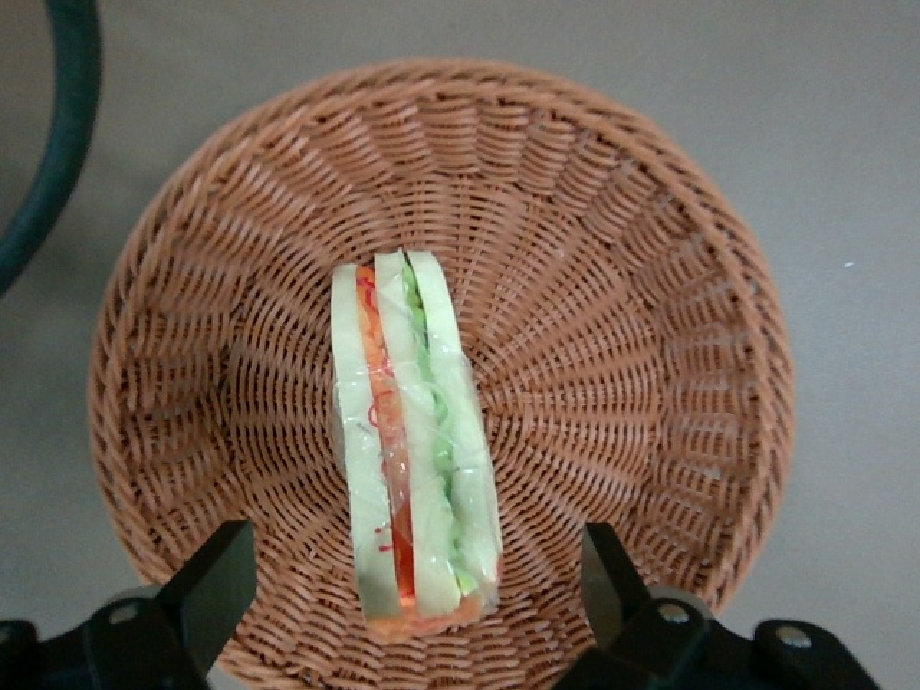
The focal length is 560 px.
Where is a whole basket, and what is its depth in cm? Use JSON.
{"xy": [618, 309], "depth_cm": 26.7}
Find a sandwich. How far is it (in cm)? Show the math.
Position in the image: (423, 502)
Edges: (341, 452), (483, 434)
Apparent span = √((483 - 341)² + (452 - 434)²) = 143 px
Physical span ≈ 4.9 cm
Depth = focal length × physical span / apparent span = 560 × 4.9 / 143 = 19.2 cm
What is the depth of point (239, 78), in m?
0.265
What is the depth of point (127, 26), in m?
0.261
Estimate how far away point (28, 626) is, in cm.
10.0
